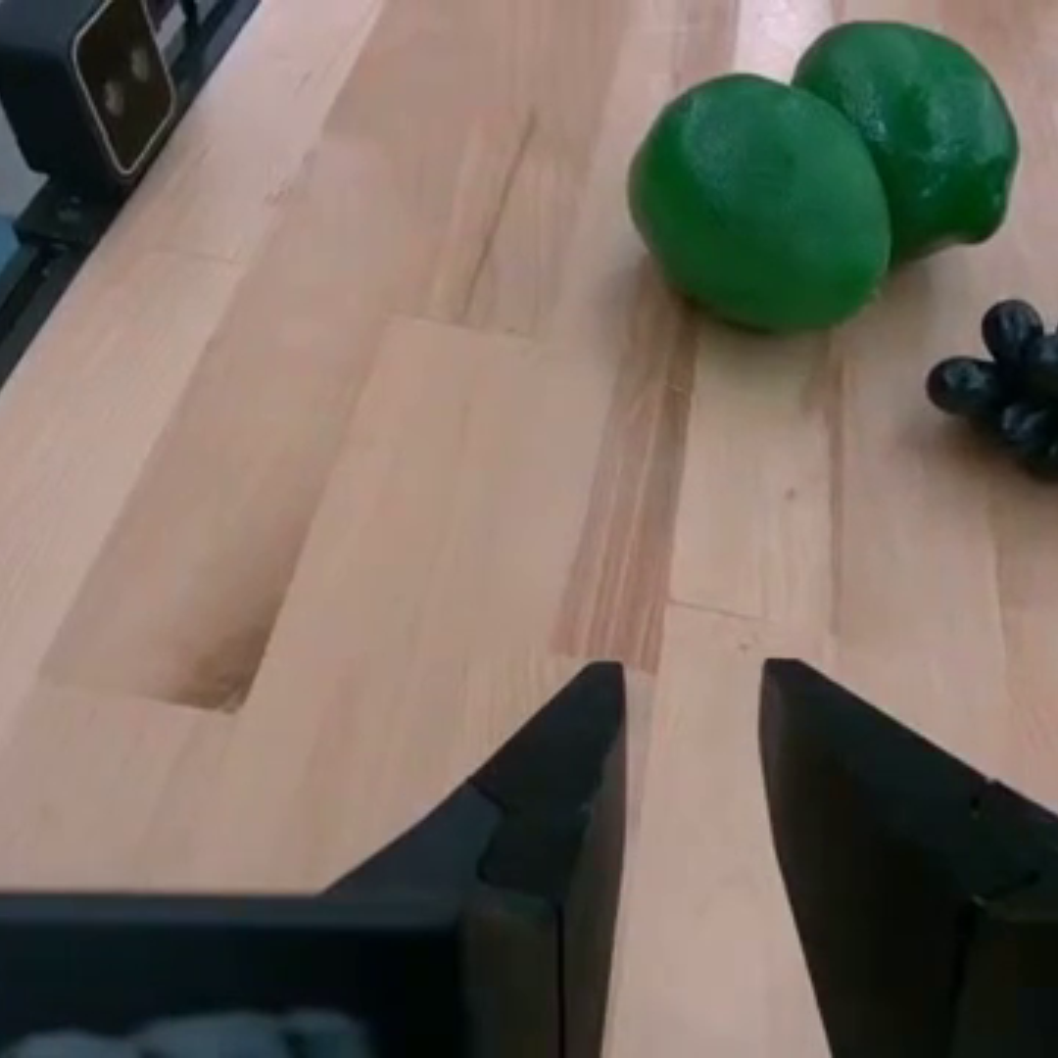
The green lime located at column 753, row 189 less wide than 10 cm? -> yes
